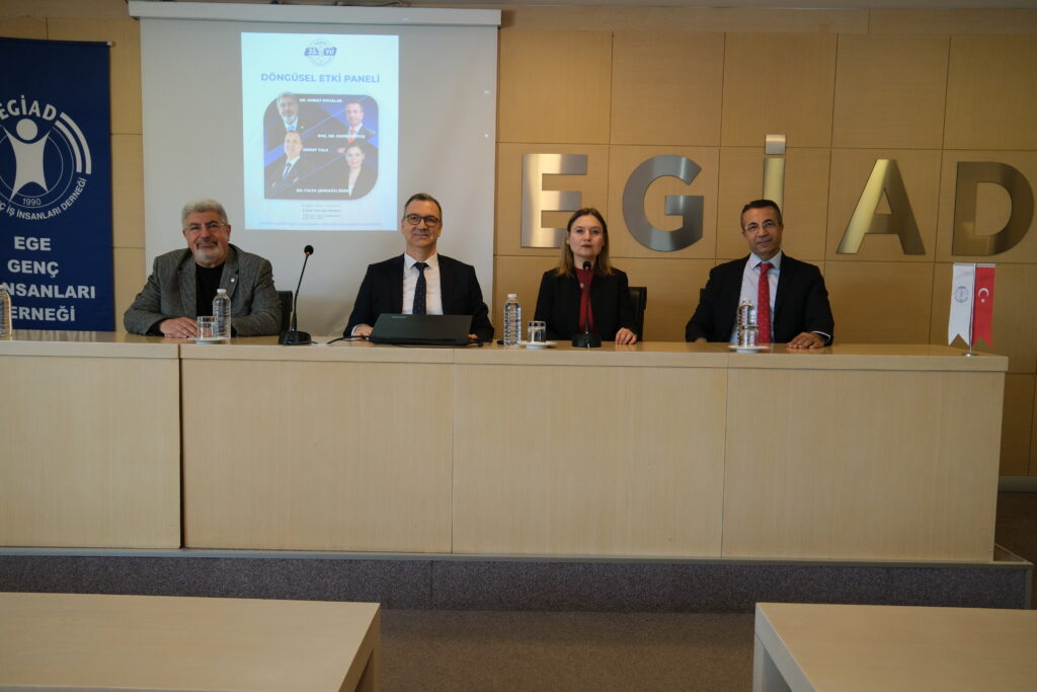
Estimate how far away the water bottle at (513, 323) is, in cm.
288.0
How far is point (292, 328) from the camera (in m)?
2.808
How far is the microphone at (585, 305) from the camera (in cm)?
290.7
